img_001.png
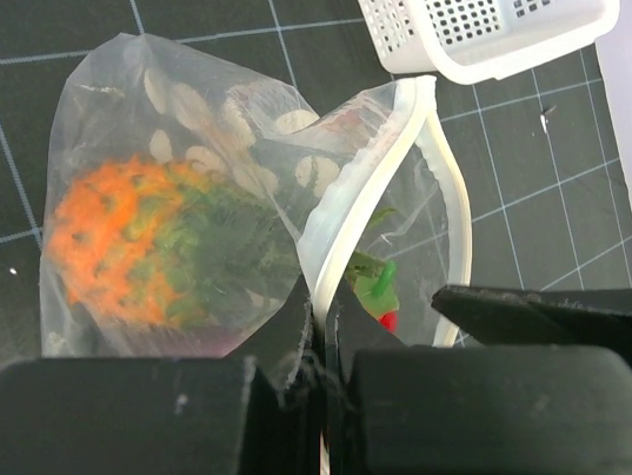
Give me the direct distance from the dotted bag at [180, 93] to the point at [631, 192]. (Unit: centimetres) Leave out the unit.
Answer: 60.5
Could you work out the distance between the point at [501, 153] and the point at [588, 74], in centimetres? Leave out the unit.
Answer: 20.6
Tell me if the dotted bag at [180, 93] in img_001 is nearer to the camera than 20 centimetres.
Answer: Nope.
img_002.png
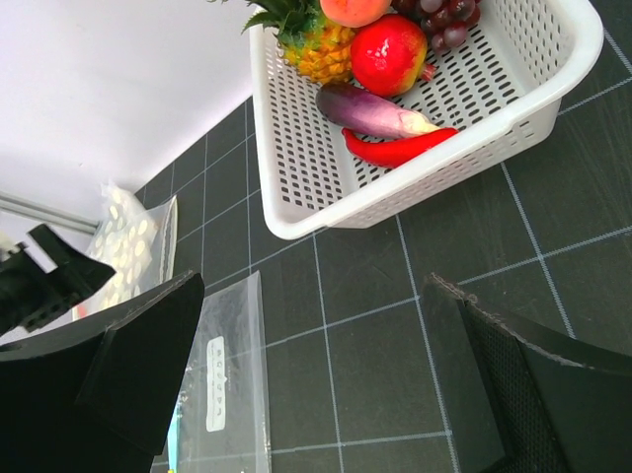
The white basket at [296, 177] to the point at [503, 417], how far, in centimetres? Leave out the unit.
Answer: 31.4
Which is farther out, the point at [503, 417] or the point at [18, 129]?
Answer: point at [18, 129]
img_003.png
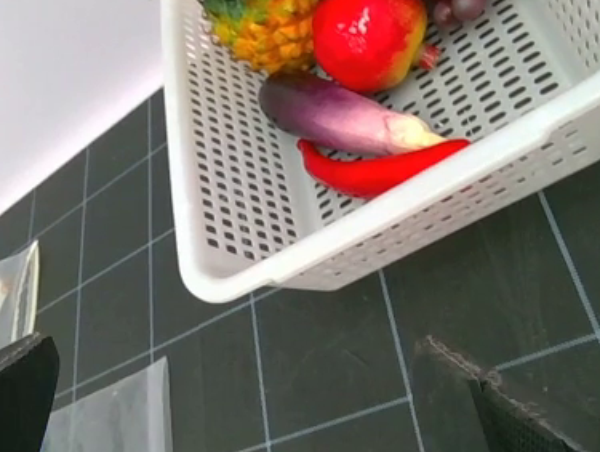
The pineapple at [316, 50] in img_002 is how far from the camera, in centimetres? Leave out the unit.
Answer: 40.8
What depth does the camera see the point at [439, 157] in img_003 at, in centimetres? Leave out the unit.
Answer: 37.1
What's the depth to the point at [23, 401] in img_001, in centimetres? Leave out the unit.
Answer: 3.3
